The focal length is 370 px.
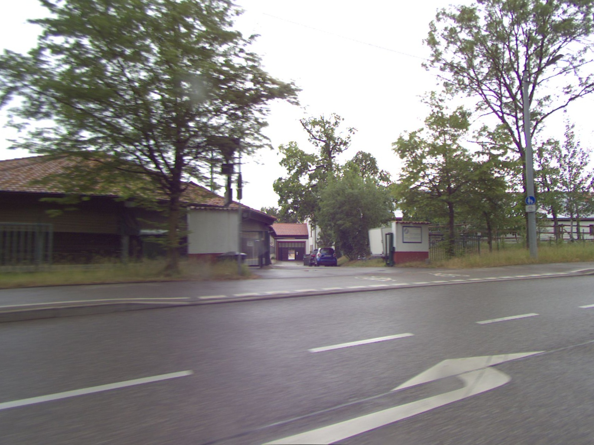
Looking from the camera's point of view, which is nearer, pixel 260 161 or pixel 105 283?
pixel 105 283

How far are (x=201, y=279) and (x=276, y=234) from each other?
176ft

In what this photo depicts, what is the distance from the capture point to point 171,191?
10105 millimetres

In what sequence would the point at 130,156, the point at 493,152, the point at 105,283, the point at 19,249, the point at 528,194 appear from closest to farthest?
the point at 105,283 → the point at 130,156 → the point at 19,249 → the point at 493,152 → the point at 528,194

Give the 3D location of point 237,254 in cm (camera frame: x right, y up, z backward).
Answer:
(-201, -106, -1253)

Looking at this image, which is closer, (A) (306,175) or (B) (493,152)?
(B) (493,152)

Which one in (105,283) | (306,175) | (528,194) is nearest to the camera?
(105,283)

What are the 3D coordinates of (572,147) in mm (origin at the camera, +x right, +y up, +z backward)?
(19254, 5055, -24971)

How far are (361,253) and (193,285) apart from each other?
19.4 meters

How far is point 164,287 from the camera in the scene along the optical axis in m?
7.85

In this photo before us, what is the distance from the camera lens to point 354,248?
26.6 m

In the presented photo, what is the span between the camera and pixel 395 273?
1097cm

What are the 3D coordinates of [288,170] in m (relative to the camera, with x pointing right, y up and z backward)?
(-0.93, 5.84, -43.01)

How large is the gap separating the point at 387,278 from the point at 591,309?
4.43m

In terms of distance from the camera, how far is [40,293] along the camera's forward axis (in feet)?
22.2

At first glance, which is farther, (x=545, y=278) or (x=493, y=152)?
(x=493, y=152)

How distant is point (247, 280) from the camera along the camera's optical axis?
30.4 ft

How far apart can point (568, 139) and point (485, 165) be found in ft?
49.3

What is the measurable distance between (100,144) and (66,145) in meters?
1.06

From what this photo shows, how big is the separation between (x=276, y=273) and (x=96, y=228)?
741 cm

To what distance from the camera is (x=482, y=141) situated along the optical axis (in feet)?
50.9

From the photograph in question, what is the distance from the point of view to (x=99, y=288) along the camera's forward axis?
718 cm

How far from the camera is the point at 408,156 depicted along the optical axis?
16.8 metres
